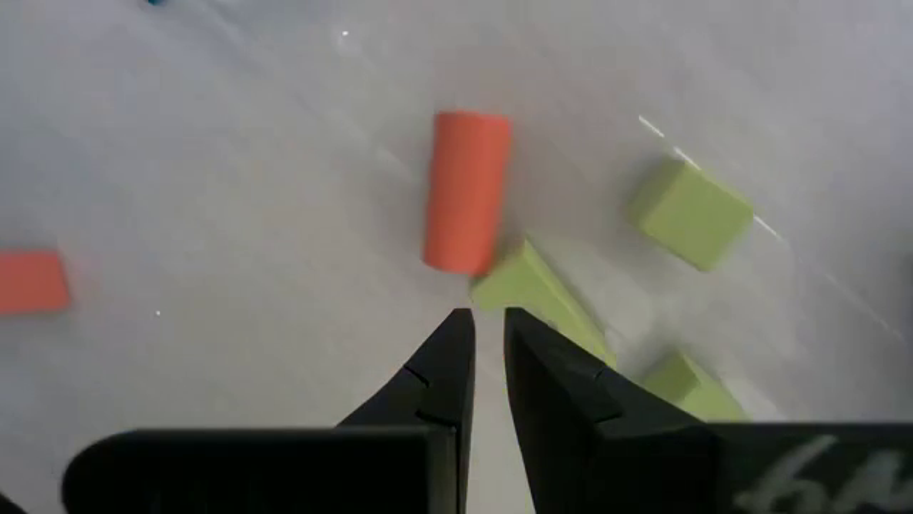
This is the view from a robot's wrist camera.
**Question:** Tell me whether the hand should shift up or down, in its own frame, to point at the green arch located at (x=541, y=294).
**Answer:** down

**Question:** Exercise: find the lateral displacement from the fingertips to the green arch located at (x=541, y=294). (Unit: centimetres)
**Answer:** right by 2.3 cm

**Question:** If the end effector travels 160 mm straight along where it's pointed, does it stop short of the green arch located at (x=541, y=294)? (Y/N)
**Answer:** N

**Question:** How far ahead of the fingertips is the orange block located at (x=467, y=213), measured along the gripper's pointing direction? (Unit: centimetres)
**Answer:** 8.0 cm

